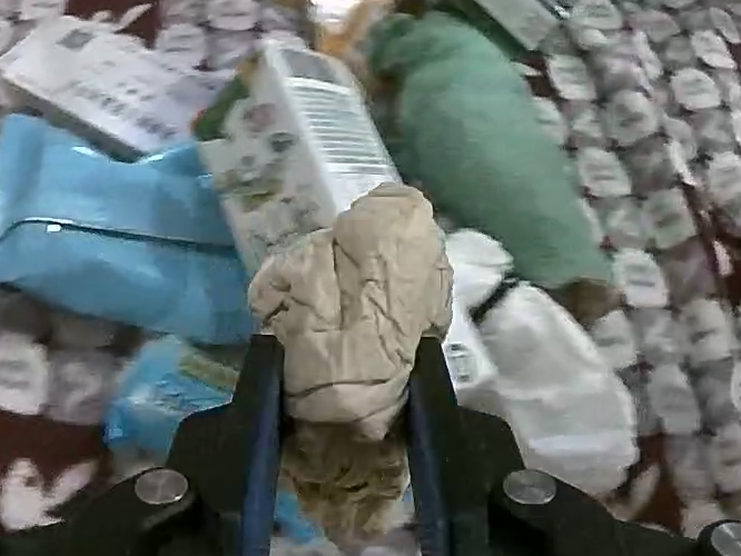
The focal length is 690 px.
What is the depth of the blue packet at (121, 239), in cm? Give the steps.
Physical size ~ 5.4 cm
Endpoints: (108, 319), (135, 161)
Size in pixels = sqrt((135 - 108)**2 + (319 - 161)**2) = 160 px
Depth = focal length * physical size / size in pixels = 690 * 5.4 / 160 = 23.3 cm
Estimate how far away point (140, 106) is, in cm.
26.5
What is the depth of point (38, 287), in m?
0.205
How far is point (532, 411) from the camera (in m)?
0.189
